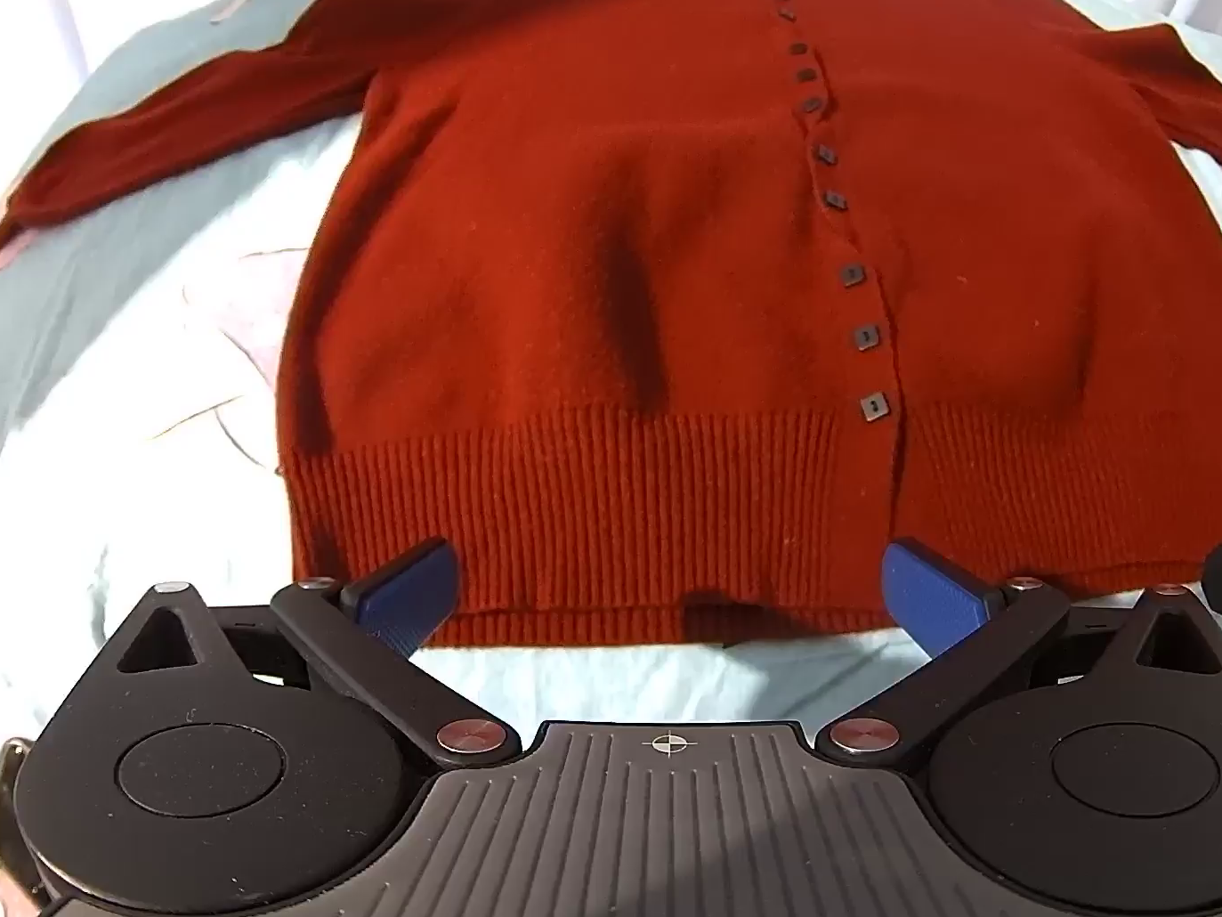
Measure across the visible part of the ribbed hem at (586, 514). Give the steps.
Actual size ≈ 6.8 cm
Edge pixels: (584, 410), (589, 644)
Apparent size = √((589 - 584)² + (644 - 410)²) = 234 px
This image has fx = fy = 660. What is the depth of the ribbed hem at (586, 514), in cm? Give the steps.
Distance = focal length · actual size / apparent size = 660 · 6.8 / 234 = 19.2 cm
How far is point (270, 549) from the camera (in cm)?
19.8
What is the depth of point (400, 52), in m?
0.321
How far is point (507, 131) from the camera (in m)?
0.259
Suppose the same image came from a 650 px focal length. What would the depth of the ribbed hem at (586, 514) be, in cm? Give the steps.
Distance = focal length · actual size / apparent size = 650 · 6.8 / 234 = 18.9 cm
